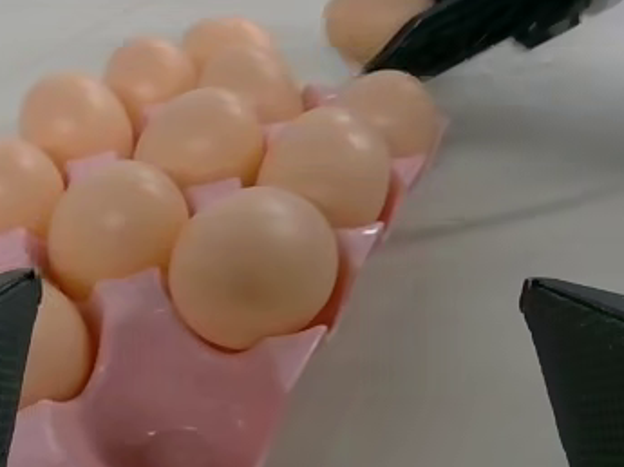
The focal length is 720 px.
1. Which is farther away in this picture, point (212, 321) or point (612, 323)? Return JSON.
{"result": "point (212, 321)"}
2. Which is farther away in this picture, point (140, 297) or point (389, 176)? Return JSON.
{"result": "point (389, 176)"}
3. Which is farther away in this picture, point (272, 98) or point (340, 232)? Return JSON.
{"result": "point (272, 98)"}
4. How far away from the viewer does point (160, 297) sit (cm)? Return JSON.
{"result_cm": 17.4}
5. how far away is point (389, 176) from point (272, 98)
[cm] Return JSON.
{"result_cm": 6.2}
